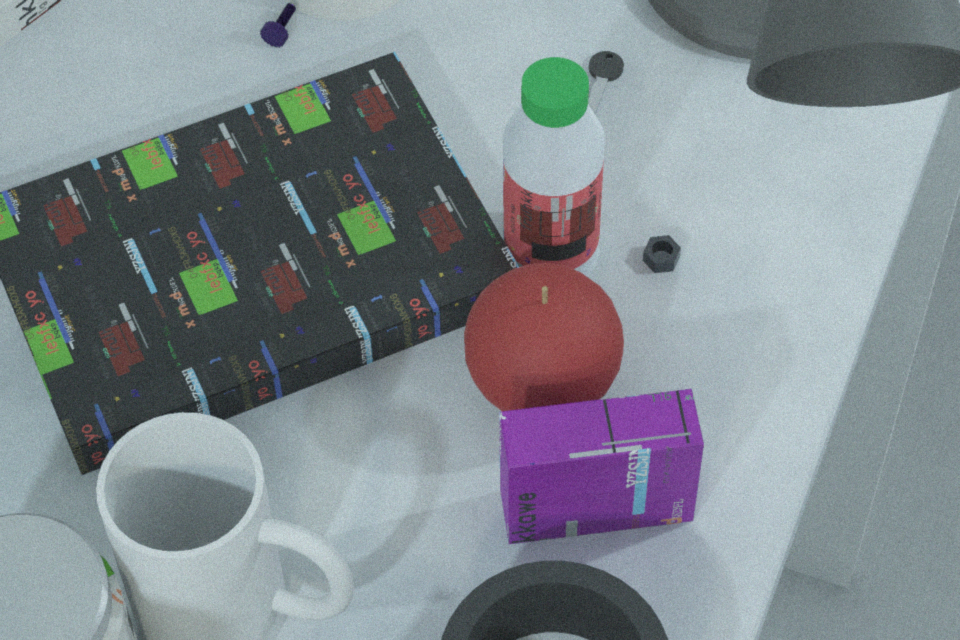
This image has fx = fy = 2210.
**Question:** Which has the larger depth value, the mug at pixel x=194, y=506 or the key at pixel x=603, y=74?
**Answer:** My answer is the key.

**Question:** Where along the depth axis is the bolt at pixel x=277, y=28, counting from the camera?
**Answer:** It's about 1.144 metres away.

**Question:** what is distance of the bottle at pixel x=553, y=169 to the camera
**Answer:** 0.990 metres, roughly.

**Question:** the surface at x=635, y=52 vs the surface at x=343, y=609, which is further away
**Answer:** That's the surface at x=635, y=52.

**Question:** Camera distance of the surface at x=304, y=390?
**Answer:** Maybe 1.038 metres.

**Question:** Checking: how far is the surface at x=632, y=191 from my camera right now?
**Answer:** I'd say 1.100 metres.

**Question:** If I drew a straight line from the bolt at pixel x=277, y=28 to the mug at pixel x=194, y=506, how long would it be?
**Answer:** Roughly 0.296 metres in a straight line.

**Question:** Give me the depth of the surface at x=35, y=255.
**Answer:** It's 1.055 metres away.

